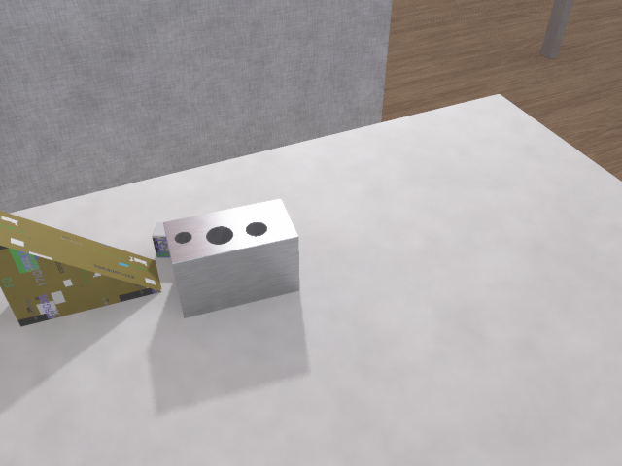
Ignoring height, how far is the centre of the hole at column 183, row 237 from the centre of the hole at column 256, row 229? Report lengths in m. 0.061
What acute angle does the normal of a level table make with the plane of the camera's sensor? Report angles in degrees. 42
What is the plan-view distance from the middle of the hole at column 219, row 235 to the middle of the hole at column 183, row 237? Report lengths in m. 0.030
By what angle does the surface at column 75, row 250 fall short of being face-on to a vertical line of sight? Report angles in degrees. 40
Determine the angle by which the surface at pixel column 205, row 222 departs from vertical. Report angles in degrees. 90
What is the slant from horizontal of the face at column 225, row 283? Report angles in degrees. 90
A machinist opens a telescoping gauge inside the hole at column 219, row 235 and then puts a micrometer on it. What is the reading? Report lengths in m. 0.023
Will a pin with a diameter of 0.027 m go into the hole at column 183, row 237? Nope
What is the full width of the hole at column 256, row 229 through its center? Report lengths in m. 0.019
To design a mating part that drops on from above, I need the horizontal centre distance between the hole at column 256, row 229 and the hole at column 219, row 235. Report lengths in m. 0.031
